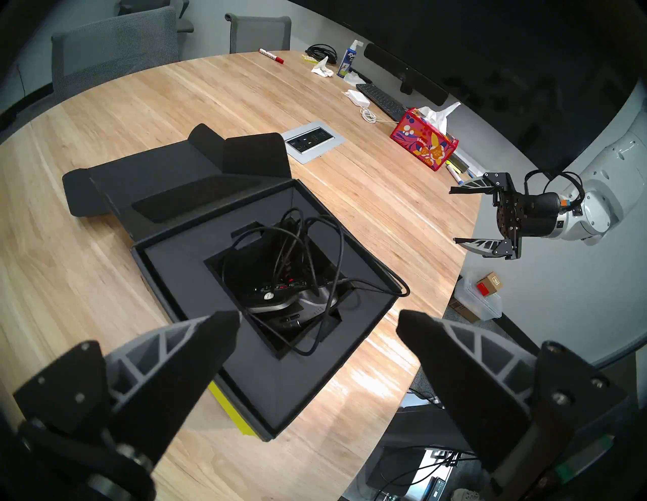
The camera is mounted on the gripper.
[request] need distance point (361, 456) to the mouse at (281, 297)
Give it in centimeters.
[reply] 27.3
[request] Please identify which of point (313, 69) and the mouse at (281, 297) is nearest the camera.
[reply] mouse at (281, 297)
[request] Give me the depth of point (466, 118). Give it in centimeters.
[reply] 111.4
[request] For point (146, 134) and point (111, 220), which is farther from the camera?
[reply] point (146, 134)
[request] Can you measure point (466, 118) to point (111, 220)? Give it in centimeters.
[reply] 143.6
[request] What is the distance between point (234, 93) and point (313, 69), measured point to point? Give it in centimeters.
[reply] 56.2
